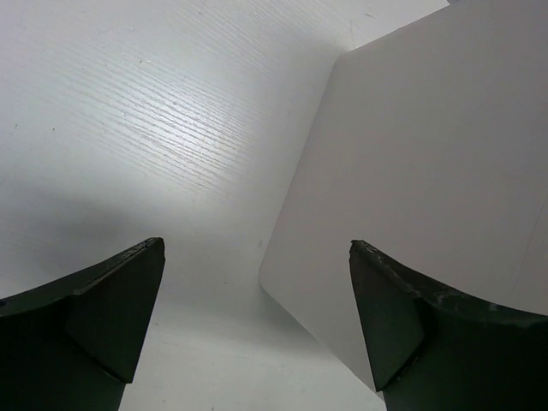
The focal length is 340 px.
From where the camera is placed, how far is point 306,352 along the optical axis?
0.387m

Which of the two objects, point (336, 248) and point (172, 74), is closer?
point (336, 248)

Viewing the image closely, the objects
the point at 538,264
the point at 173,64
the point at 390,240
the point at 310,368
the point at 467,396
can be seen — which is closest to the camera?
the point at 467,396

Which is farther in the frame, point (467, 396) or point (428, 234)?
point (428, 234)

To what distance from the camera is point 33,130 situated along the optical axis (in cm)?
25.8

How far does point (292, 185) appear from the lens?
1.134ft

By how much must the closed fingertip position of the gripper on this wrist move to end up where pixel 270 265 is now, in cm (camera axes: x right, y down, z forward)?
(0.8, 4.0, 18.3)

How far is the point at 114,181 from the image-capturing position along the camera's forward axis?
285 millimetres

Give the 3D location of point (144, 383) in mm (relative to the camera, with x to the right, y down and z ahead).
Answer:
(-118, 167, 318)

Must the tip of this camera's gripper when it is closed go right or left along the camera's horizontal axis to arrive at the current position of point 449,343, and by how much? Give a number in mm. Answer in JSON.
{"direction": "right", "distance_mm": 42}

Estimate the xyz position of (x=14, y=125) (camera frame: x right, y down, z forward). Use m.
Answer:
(-0.193, -0.063, 0.253)

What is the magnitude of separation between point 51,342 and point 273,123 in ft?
0.946

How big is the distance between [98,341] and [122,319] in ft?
0.050

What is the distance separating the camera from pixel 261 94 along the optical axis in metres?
0.325

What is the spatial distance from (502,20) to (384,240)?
5.42 inches

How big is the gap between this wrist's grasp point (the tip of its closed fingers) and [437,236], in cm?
10.2

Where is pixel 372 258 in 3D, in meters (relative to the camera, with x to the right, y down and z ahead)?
(0.037, 0.017, 0.118)

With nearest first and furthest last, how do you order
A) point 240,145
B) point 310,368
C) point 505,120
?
point 505,120, point 240,145, point 310,368

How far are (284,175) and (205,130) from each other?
3.62 inches

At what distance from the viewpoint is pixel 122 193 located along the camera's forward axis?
0.946 ft

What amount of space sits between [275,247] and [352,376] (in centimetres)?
21.5

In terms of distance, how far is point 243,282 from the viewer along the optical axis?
0.344m

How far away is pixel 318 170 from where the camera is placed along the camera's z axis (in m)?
0.310

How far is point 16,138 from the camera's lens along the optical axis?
0.835 feet

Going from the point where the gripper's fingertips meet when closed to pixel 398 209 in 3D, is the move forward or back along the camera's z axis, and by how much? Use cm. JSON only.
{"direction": "forward", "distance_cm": 6.1}

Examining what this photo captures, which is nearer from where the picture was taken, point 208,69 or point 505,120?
point 505,120

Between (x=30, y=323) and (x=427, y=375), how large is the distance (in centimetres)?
8.7
